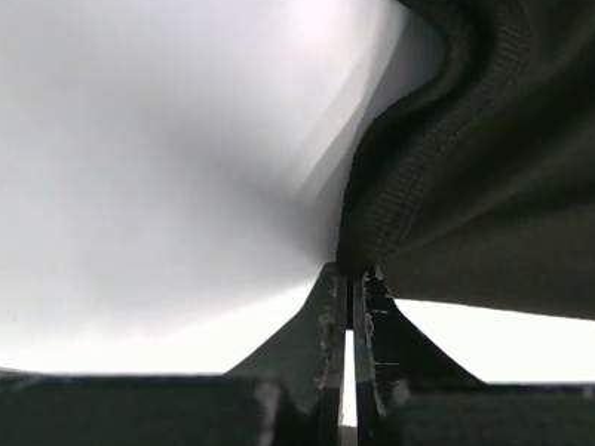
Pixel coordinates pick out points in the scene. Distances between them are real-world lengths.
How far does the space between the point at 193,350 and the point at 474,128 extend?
90 mm

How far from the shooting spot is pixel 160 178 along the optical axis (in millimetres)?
121

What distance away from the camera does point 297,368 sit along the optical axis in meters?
0.08

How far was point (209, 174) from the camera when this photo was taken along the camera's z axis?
126mm

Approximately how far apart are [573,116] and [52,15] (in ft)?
0.42

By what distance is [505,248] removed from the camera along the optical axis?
178 mm

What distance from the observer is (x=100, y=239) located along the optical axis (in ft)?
0.40

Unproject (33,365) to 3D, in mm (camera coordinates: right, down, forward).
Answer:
(-57, 31, 132)

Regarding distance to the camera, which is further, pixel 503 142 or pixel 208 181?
pixel 503 142

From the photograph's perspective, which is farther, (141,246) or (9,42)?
(141,246)

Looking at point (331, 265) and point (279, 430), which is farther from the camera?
point (331, 265)

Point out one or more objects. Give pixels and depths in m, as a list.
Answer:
- black hem (438,132): 0.137 m

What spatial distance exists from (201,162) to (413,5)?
0.184ft

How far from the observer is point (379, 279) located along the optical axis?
129 mm

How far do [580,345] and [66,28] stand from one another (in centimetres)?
23.3

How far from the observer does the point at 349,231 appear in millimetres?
147

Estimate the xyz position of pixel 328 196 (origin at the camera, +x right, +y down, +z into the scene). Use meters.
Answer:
(0.008, -0.007, 0.143)

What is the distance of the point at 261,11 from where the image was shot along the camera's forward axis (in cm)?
11.2
